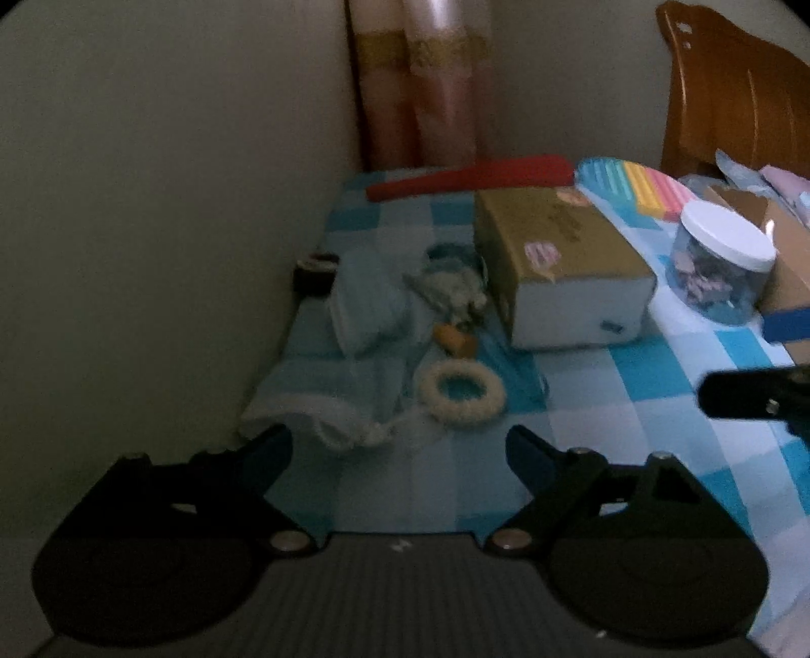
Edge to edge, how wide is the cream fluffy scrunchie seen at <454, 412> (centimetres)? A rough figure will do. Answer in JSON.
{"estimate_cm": 5}
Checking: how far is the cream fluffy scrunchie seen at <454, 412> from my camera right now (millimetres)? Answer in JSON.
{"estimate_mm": 190}
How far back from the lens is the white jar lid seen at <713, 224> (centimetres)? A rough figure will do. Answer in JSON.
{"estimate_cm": 21}
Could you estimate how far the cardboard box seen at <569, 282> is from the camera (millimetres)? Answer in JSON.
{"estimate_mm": 189}
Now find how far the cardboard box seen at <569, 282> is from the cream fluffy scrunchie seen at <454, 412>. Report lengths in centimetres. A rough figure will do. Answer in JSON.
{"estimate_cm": 9}
